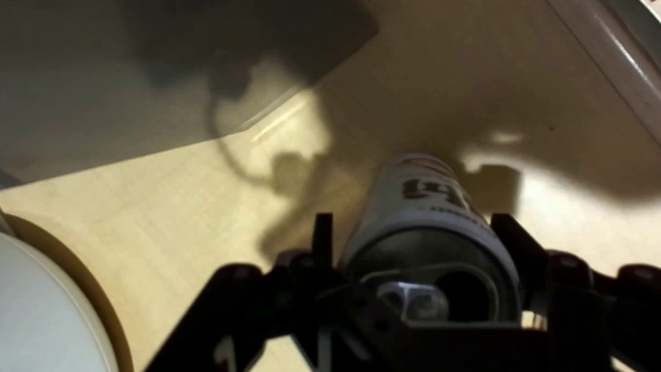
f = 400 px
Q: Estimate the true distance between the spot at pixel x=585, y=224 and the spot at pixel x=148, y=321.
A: 342 mm
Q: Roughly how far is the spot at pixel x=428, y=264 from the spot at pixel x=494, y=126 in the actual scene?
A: 140 mm
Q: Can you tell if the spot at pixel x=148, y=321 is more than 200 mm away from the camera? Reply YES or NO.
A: YES
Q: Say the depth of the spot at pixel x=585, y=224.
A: 233 mm
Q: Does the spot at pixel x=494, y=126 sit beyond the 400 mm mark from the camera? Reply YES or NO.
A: NO
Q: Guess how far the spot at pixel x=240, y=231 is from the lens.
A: 303 mm
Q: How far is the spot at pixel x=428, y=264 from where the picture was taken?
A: 128 mm
